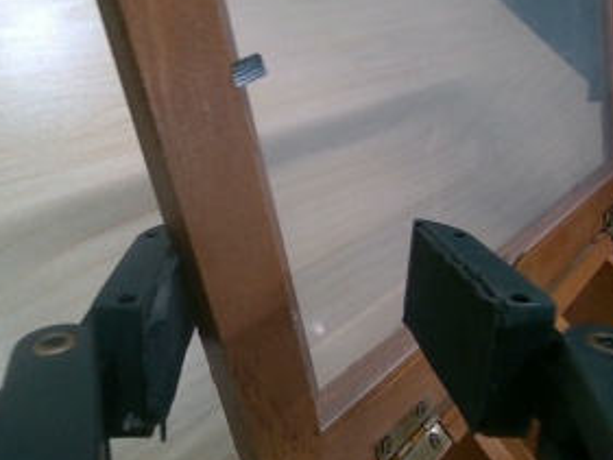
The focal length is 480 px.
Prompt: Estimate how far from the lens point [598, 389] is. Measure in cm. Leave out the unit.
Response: 5.9

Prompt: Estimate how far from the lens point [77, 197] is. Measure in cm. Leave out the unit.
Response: 17.6

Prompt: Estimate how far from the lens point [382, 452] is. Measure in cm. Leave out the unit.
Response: 10.7

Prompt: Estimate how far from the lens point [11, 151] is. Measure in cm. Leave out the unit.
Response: 17.2

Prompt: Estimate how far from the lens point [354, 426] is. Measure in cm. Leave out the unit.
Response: 10.3

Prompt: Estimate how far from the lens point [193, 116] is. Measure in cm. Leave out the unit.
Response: 7.5

